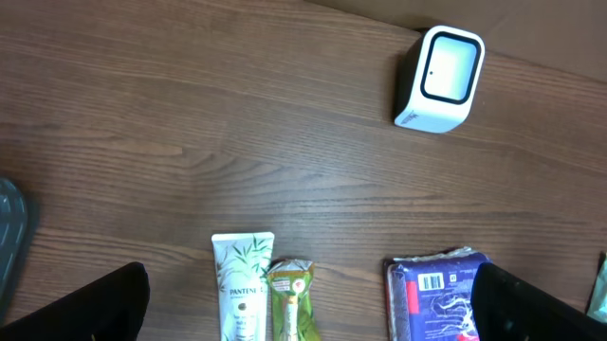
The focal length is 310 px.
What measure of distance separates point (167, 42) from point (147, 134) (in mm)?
130

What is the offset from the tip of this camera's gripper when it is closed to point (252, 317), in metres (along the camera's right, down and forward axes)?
(-0.059, 0.133, 0.254)

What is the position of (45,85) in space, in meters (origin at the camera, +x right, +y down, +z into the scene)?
(-0.322, -0.107, 0.378)

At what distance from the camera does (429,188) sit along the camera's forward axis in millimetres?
457

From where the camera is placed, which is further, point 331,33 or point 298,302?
point 331,33

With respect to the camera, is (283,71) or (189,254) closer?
(189,254)

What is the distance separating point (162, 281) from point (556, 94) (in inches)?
26.90

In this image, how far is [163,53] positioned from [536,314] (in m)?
0.461

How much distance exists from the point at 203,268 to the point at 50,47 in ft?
1.113

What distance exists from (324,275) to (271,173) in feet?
0.501

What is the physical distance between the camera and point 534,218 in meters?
0.485

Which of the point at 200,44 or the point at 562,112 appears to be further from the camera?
the point at 562,112

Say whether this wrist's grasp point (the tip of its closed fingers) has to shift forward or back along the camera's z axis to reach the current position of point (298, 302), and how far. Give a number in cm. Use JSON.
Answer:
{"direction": "forward", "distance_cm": 24.6}

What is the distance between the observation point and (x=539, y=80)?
0.525 m

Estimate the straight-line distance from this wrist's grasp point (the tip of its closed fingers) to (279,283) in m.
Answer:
0.276

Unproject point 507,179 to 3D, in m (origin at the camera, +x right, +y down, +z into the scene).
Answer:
(0.322, 0.012, 0.485)

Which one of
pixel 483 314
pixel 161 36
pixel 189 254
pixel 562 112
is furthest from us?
pixel 562 112

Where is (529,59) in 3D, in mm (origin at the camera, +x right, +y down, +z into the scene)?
(382, -192, 519)

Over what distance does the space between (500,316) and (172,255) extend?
1.230ft

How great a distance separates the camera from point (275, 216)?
1.341 feet

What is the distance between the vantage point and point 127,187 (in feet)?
1.244

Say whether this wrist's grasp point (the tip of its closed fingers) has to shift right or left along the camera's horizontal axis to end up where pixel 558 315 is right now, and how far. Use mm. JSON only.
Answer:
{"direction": "right", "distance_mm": 53}

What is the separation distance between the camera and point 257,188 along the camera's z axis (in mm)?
409

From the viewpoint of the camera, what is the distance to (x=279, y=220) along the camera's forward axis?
0.409 m

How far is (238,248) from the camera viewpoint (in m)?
0.378

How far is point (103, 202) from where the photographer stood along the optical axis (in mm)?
372

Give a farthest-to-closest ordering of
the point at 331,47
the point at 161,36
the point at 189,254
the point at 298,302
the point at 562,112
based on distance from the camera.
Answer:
the point at 562,112 → the point at 331,47 → the point at 161,36 → the point at 189,254 → the point at 298,302
